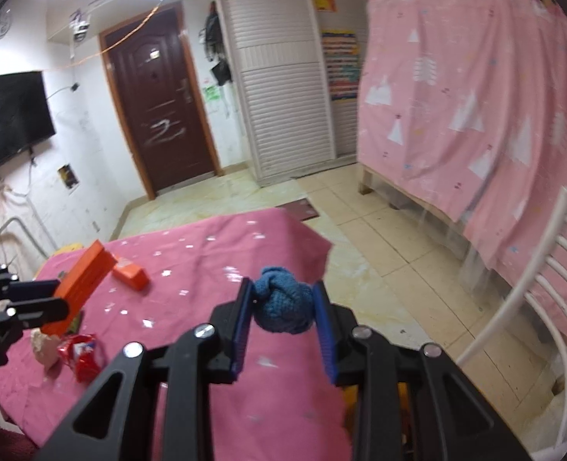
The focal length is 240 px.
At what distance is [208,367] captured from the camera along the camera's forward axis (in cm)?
6.6

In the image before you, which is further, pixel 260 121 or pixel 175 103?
pixel 175 103

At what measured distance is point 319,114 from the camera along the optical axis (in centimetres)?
189.9

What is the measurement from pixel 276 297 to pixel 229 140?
8.383 ft

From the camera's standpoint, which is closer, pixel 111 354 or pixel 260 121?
pixel 111 354

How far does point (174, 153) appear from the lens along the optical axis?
2293 millimetres

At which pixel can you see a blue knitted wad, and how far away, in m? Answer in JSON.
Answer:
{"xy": [284, 307], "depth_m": 0.102}

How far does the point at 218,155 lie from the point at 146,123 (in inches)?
35.07

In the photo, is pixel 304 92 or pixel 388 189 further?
pixel 304 92

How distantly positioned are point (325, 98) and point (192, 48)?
1407 mm

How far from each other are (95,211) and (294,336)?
219.9cm

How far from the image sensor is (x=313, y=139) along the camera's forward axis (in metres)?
2.013

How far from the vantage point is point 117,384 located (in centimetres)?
4.9

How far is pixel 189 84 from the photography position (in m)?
1.944

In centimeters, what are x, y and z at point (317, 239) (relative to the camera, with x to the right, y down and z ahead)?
(6.1, 1.7, 43.0)

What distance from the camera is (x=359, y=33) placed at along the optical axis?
5.141ft

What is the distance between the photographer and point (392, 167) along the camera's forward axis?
1305 millimetres

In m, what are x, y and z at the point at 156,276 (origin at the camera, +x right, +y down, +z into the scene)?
(-0.168, 0.060, 0.278)
